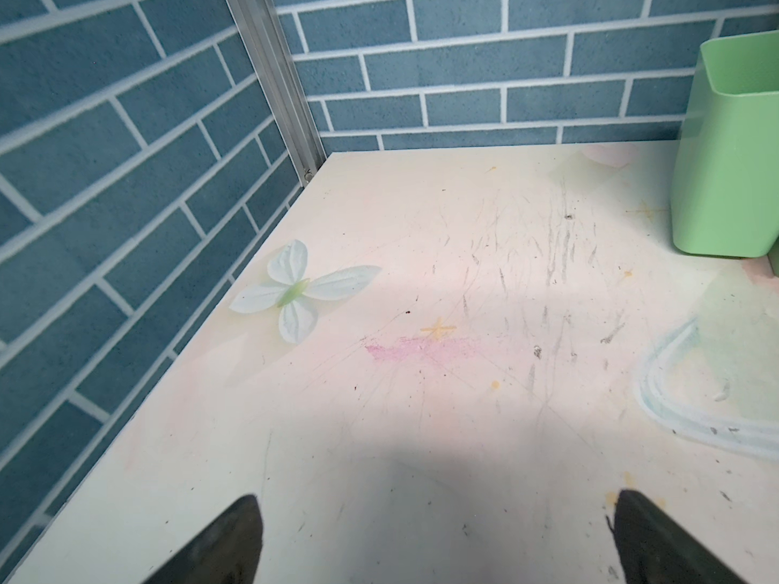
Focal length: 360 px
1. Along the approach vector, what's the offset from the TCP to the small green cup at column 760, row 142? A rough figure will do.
14 cm.
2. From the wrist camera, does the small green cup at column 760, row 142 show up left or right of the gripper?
Right.
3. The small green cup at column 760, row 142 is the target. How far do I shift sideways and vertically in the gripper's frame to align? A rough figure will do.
Right 17 cm; up 7 cm.
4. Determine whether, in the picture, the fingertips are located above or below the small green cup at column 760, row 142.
Below.
